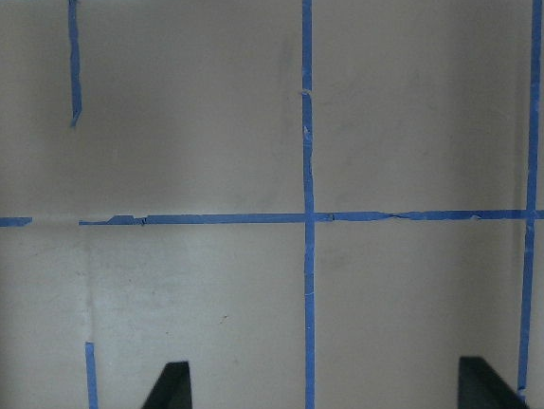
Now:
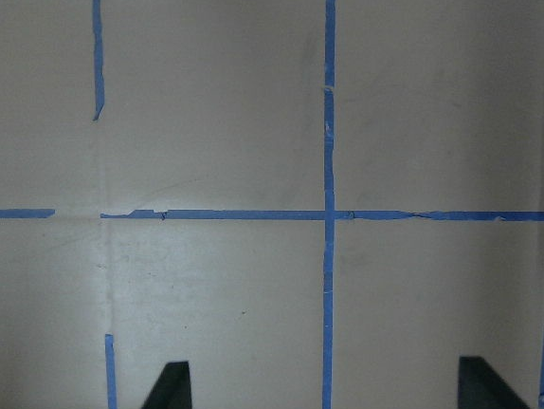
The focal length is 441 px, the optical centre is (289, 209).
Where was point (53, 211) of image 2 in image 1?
[30, 219]
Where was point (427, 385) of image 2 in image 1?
[409, 384]
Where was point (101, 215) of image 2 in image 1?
[80, 222]
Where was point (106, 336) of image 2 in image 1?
[87, 344]
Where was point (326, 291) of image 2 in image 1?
[308, 293]
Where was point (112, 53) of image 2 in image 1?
[88, 59]
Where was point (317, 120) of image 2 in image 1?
[296, 123]
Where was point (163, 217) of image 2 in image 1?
[143, 223]
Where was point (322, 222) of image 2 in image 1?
[302, 224]
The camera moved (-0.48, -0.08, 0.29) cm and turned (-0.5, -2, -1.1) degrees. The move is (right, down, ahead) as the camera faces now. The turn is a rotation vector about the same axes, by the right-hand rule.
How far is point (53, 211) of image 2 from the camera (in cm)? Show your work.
Match in image 1: (30, 219)
Lens distortion: small
Corrected for the turn = (30, 219) rotated by (0.5, 2, 1.1) degrees = (50, 210)
Disparity in x = 50 - 53 = -3 px, too small to triangulate
Estimated depth: about 48.4 cm
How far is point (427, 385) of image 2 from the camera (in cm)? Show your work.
Match in image 1: (409, 384)
Lens distortion: small
Corrected for the turn = (409, 384) rotated by (0.5, 2, 1.1) degrees = (422, 384)
Disparity in x = 422 - 427 = -5 px, too small to triangulate
Estimated depth: about 48.9 cm
